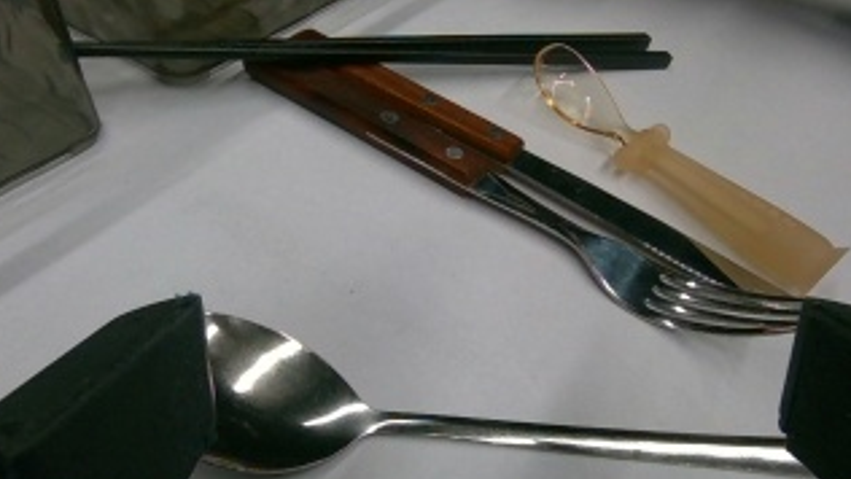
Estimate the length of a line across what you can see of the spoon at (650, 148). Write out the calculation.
Actual size ≈ 13.1 cm
Endpoints: (536, 64), (822, 275)
Apparent size = sqrt((822 - 536)^2 + (275 - 64)^2) = 355 px
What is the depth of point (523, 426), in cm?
14.6
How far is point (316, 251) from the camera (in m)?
0.172
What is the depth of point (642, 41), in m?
0.267
